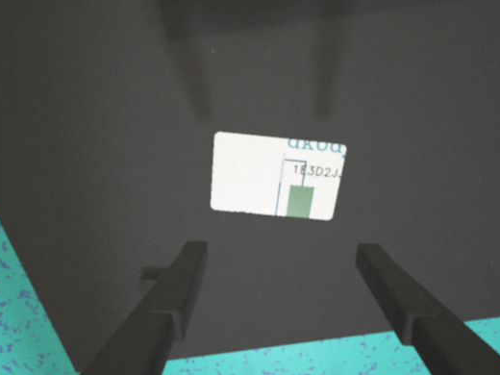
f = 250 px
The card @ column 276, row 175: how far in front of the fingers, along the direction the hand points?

7.0 cm.

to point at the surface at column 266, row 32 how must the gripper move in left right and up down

Left: 0.5 cm; up: 9.9 cm.

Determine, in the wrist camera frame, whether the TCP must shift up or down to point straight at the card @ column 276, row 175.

Up.

